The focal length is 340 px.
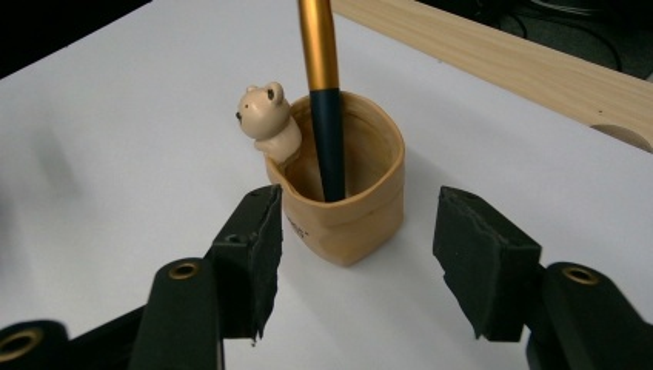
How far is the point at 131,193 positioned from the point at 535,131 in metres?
0.323

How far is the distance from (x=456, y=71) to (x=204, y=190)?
0.781ft

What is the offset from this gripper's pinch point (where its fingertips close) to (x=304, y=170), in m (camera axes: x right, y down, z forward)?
(-0.022, -0.015, 0.089)

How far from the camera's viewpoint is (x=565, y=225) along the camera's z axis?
202mm

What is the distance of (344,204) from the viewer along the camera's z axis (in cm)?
14.9

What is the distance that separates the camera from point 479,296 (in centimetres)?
7.7

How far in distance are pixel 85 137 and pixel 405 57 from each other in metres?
0.326

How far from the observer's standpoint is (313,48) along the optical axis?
0.536 feet

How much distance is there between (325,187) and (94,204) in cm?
21.9

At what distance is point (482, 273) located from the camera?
0.248 ft

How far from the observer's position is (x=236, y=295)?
0.072 meters

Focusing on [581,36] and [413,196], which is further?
[581,36]

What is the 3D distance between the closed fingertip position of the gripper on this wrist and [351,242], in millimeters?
76

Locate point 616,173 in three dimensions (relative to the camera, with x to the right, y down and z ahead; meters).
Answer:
(0.188, -0.007, 0.215)

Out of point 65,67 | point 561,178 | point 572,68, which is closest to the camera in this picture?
point 561,178

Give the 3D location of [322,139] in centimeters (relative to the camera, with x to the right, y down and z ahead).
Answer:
(-0.2, -2.4, 17.8)

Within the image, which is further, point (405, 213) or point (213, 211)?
point (213, 211)

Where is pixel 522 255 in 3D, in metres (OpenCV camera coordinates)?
(0.040, 0.014, 0.068)

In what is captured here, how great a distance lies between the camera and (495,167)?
23.2cm

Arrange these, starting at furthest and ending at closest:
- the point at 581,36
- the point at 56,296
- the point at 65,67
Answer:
the point at 581,36, the point at 65,67, the point at 56,296

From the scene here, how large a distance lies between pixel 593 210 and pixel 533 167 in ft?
0.140

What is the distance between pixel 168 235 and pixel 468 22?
0.365 metres

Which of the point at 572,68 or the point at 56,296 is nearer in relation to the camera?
the point at 56,296

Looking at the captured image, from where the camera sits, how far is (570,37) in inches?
51.79

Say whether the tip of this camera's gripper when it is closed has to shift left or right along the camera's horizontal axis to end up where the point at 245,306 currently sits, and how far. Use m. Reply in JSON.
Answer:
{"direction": "left", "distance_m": 0.026}

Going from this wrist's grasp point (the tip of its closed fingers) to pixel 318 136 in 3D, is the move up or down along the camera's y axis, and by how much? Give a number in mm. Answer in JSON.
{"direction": "up", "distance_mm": 32}

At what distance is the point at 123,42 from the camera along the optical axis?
0.428m
